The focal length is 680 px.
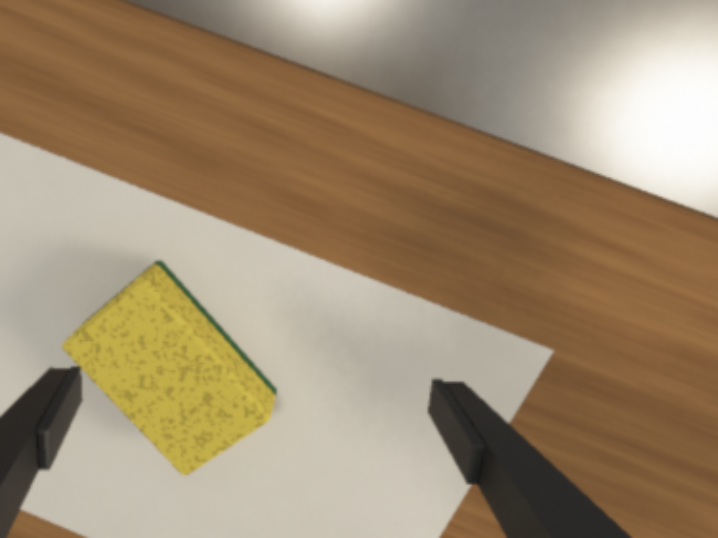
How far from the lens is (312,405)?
357 mm

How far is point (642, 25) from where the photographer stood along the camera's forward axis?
3.800ft

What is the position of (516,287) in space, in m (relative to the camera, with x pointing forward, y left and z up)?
(0.336, -0.071, -0.009)

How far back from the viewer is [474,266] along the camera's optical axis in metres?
0.333

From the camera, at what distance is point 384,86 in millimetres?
1184

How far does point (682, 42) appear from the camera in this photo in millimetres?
1167

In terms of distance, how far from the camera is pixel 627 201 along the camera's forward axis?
32.3cm

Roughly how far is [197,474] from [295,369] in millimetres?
90

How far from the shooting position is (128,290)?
0.306 meters

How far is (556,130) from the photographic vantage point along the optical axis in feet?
3.966

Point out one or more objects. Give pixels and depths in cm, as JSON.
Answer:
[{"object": "sponge", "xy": [172, 369], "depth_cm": 31.8}]

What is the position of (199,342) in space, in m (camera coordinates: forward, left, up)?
(0.314, 0.076, -0.035)
